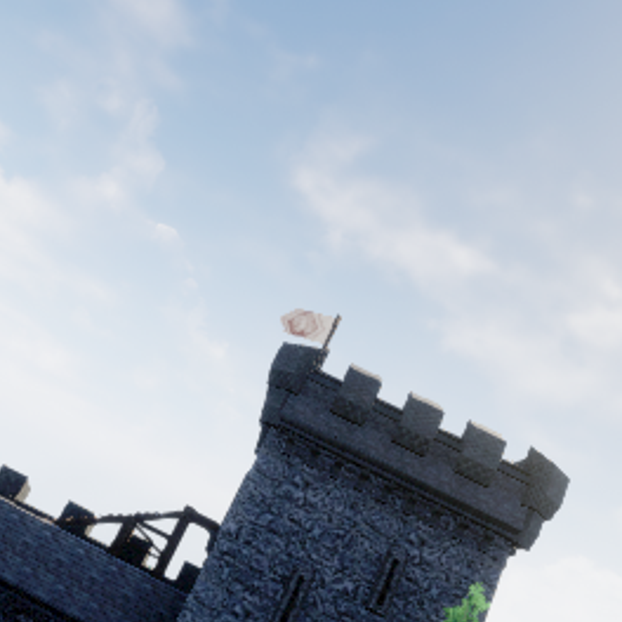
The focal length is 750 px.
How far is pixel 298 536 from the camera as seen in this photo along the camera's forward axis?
27724mm

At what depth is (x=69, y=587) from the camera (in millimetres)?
29226

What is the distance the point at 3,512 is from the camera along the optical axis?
2984 cm

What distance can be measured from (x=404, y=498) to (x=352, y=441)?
284cm

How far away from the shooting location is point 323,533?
1096 inches

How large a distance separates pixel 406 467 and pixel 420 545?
282cm

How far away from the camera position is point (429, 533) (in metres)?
28.2

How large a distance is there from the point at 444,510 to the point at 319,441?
204 inches

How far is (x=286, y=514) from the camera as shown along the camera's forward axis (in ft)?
91.6

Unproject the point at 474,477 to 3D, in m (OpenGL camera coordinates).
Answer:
(5.95, -6.23, -28.21)

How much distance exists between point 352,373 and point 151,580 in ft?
37.4

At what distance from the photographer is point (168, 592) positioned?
29.5 metres

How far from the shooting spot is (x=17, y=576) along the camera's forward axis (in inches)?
1149

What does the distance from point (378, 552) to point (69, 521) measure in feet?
42.1

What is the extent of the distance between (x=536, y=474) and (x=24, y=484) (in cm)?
2242

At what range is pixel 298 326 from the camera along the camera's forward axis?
3694 centimetres

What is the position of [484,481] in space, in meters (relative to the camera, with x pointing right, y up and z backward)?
(6.29, -6.39, -28.20)

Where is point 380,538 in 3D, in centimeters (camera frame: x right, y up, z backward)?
(248, -845, -2798)
